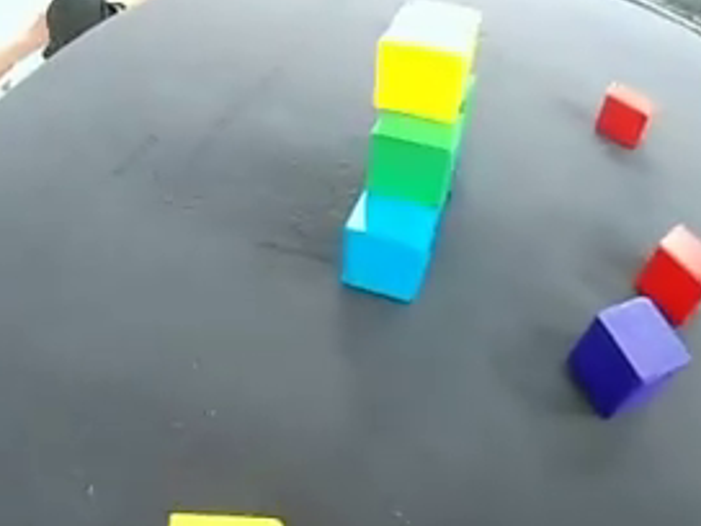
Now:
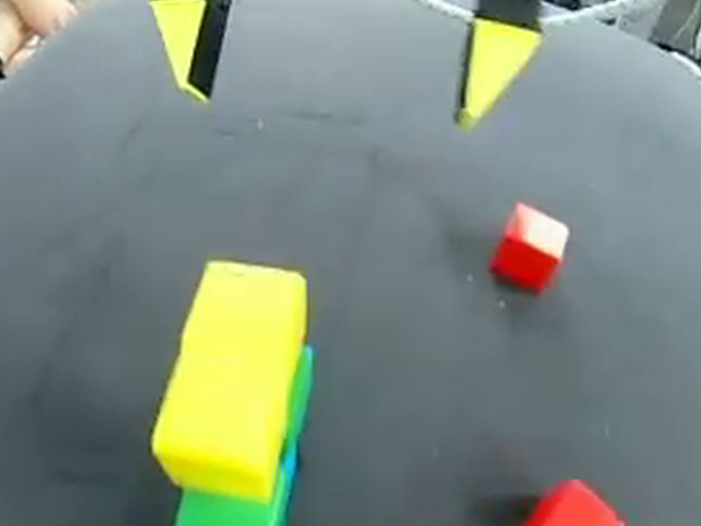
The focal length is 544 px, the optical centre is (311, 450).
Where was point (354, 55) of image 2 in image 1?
[475, 1]
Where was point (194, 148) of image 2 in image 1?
[350, 29]
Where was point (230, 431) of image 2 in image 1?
[439, 44]
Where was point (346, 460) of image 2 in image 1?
[489, 200]
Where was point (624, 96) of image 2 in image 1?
[697, 68]
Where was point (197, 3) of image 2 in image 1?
out of view
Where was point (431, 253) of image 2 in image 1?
[547, 109]
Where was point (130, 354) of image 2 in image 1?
[299, 121]
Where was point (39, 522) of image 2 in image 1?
[199, 209]
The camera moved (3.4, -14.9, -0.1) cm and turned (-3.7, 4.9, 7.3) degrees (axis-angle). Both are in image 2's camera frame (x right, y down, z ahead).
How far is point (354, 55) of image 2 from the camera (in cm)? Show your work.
In image 1: (475, 1)
Lens distortion: too large to triangulate
Depth ~ 34.7 cm
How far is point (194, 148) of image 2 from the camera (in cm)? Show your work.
In image 1: (350, 29)
Lens distortion: too large to triangulate
Depth ~ 30.1 cm
